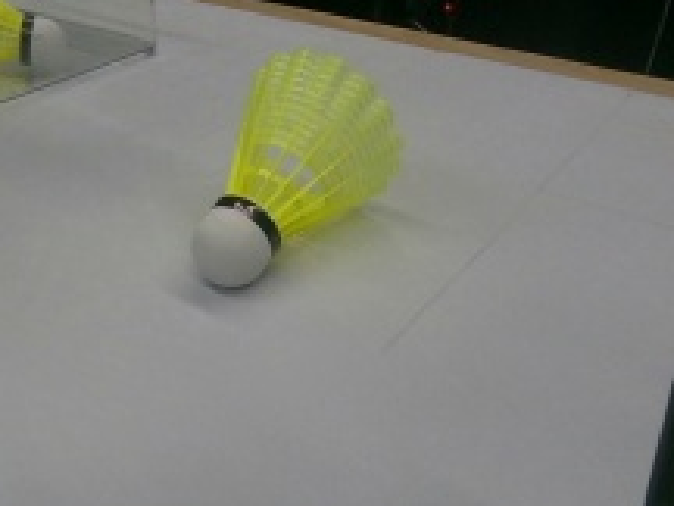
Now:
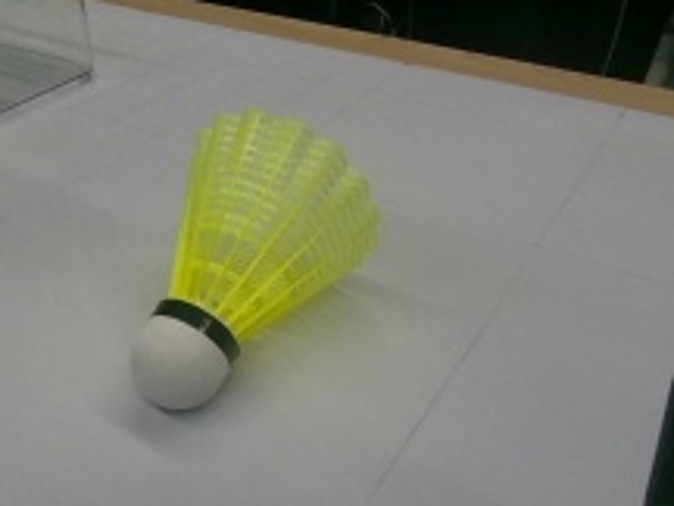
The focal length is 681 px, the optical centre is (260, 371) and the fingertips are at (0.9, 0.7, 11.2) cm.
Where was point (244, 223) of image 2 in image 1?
[290, 138]
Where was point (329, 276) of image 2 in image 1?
[356, 190]
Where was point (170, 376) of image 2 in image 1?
[223, 252]
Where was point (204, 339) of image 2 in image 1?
[254, 226]
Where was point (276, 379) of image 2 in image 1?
[308, 271]
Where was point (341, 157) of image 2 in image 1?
[371, 90]
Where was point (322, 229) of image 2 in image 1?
[353, 147]
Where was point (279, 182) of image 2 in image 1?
[319, 107]
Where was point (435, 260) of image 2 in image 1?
[449, 196]
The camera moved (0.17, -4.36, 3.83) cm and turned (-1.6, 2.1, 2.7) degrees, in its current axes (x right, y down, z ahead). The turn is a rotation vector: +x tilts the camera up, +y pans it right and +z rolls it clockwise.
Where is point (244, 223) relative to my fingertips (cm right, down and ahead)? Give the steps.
Match in image 1: (290, 138)
Lens distortion: small
Corrected for the turn = (290, 138) rotated by (1.6, -2.1, -2.7) degrees = (254, 116)
Shift in y = 116 - 223 = -107 px
Pixels from centre = 116 - 371 = -255 px
Depth = (focal length * move down - pixels from centre * move ahead) / shift = (681 * (-4.36) - (-255) * 3.83) / (-107) = (-2969.16 - (-976.65)) / (-107) = -1992.51 / (-107) = 18.6 cm
Right of the camera = (x - centre x) * depth / focal length = (244 - 260) * 18.6 / 681 = -0.4 cm
Down from the camera = (y - centre y) * depth / focal length = (223 - 371) * 18.6 / 681 = -4.0 cm
From the fingertips = (right, down, depth) - fingertips = (-0.4, -4.0, 18.6) - (0.9, 0.7, 11.2) = (-1.3, -4.7, 7.4) cm
Between the fingers? no
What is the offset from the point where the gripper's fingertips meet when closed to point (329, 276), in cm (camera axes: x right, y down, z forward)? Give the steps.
Match in image 1: (356, 190)
Lens distortion: small
Corrected for the turn = (356, 190) rotated by (1.6, -2.1, -2.7) degrees = (322, 167)
Shift in y = 167 - 276 = -109 px
Pixels from centre = 167 - 371 = -204 px
Depth = (focal length * move down - pixels from centre * move ahead) / shift = (681 * (-4.36) - (-204) * 3.83) / (-109) = (-2969.16 - (-781.32)) / (-109) = -2187.84 / (-109) = 20.1 cm
Right of the camera = (x - centre x) * depth / focal length = (329 - 260) * 20.1 / 681 = 2.0 cm
Down from the camera = (y - centre y) * depth / focal length = (276 - 371) * 20.1 / 681 = -2.8 cm
From the fingertips = (right, down, depth) - fingertips = (2.0, -2.8, 20.1) - (0.9, 0.7, 11.2) = (1.1, -3.5, 8.9) cm
Between the fingers? no
